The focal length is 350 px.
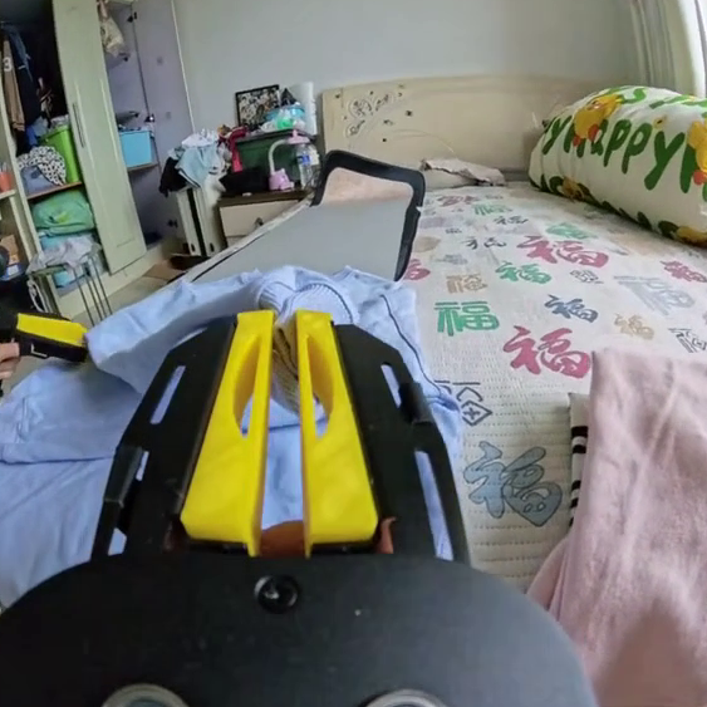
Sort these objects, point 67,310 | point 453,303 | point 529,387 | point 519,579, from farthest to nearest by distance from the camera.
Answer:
point 67,310
point 453,303
point 529,387
point 519,579

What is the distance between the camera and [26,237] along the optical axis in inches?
63.12

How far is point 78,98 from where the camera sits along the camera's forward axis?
1.615 m

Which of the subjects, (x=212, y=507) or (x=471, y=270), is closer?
(x=212, y=507)

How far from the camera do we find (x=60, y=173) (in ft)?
5.678

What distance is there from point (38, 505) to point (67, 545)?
0.253 ft

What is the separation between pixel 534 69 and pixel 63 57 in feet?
10.975

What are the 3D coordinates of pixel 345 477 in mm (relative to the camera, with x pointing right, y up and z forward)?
(-1, -25, 70)

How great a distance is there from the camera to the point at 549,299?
0.626 meters

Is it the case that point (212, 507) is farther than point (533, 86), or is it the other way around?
point (533, 86)

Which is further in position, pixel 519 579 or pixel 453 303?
pixel 453 303

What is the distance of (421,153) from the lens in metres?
2.159

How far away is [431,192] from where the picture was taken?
175.5 cm

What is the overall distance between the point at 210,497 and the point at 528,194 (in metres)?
1.941

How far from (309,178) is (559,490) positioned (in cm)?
223.9

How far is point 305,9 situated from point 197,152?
1.409 metres

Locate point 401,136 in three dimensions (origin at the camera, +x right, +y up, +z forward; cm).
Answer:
(38.0, 145.9, 214.1)

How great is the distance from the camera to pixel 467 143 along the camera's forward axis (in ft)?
6.808

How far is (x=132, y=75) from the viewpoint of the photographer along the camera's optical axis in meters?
2.145

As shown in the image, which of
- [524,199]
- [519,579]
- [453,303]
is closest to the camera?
[519,579]

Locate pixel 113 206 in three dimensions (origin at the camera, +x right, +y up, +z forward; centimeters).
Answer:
(-188.2, 116.2, 220.7)

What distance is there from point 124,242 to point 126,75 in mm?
1684

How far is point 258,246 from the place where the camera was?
1090 mm
